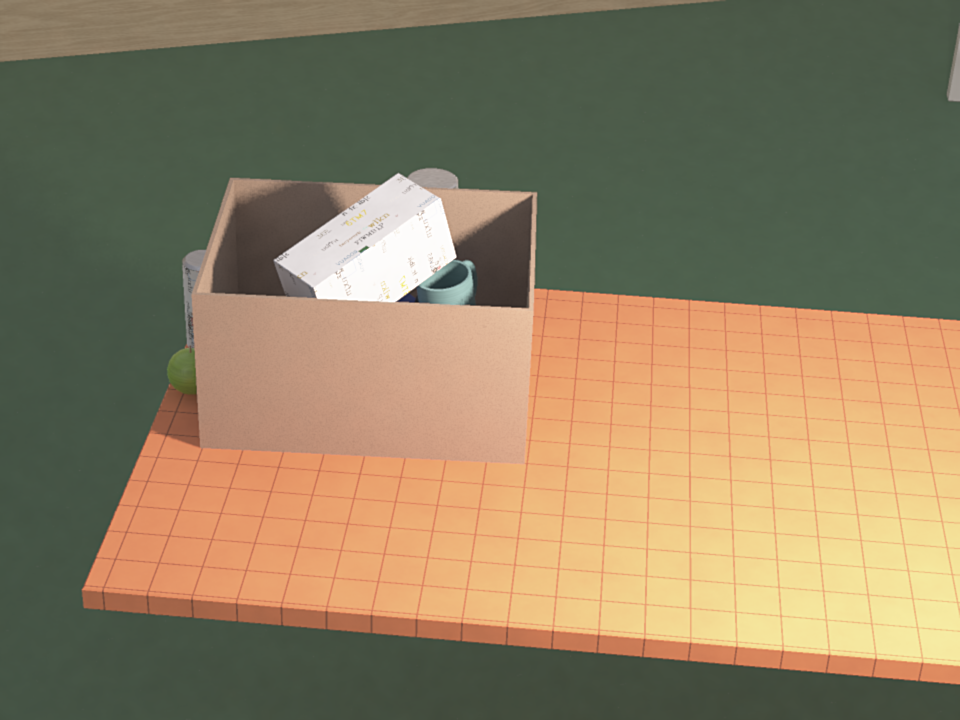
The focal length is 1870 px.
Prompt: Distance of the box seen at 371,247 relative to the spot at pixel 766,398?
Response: Around 0.58 m.

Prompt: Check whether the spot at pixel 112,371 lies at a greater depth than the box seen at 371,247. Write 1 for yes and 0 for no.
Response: 1

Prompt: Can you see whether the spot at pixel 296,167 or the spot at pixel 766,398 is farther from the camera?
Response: The spot at pixel 296,167.

